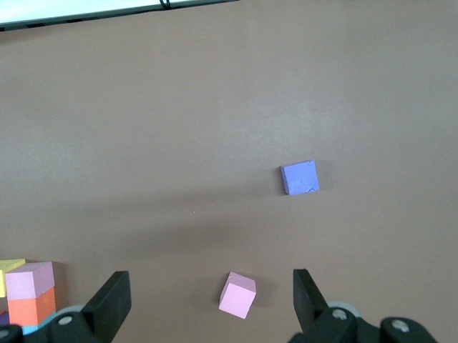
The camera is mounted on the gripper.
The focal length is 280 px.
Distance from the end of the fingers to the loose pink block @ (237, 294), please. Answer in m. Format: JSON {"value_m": 0.443}
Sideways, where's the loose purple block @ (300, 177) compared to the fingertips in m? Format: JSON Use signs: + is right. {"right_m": 0.153}
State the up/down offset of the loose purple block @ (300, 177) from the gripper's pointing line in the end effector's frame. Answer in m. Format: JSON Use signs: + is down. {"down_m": -0.006}
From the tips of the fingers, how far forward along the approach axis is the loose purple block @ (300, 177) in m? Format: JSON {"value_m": 0.383}
